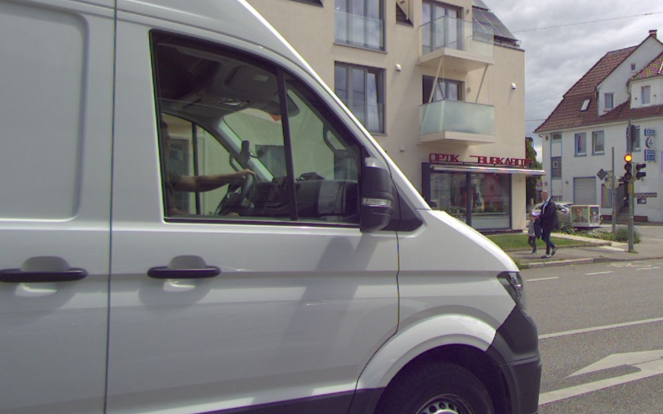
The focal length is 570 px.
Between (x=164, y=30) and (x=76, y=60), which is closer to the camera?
(x=164, y=30)

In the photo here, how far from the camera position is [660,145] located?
124ft

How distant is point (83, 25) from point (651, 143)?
4320cm

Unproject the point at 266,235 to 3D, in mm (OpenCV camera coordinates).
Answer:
(-255, 111, 2398)

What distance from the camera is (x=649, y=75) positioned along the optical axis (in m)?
38.5

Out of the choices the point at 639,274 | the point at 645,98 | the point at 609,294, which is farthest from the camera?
the point at 645,98

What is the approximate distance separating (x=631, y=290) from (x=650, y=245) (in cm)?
1077

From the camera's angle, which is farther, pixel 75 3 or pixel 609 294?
pixel 609 294

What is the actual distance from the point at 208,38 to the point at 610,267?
41.8 feet

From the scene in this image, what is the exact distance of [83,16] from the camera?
2.21 m

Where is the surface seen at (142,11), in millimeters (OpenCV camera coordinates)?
(-705, -716, 2293)

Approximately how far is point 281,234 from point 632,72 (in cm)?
4464

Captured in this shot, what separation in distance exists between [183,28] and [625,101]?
4498 cm

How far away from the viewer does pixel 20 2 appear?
2.11m

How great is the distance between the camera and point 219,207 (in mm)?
2430

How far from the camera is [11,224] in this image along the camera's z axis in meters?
2.05

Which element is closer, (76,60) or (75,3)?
(75,3)

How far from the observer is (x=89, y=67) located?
3637mm

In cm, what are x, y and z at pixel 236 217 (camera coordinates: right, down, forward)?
(-38, 4, 242)

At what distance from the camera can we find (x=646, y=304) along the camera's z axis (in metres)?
8.01

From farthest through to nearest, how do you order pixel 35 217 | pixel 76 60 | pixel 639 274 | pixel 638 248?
1. pixel 638 248
2. pixel 639 274
3. pixel 76 60
4. pixel 35 217

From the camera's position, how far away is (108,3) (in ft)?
7.35

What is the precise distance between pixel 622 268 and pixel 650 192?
3032 cm
